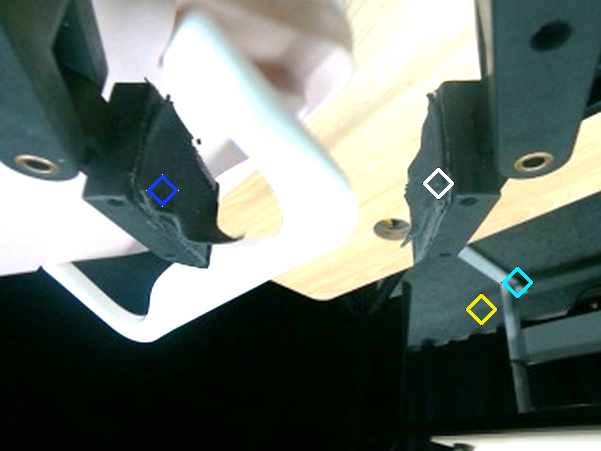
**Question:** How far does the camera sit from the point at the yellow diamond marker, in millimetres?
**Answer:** 2098

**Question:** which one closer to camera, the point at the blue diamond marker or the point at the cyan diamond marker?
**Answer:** point at the blue diamond marker

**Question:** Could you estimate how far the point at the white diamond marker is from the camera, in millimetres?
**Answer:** 80

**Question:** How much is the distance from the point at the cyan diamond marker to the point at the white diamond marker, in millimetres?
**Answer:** 1951

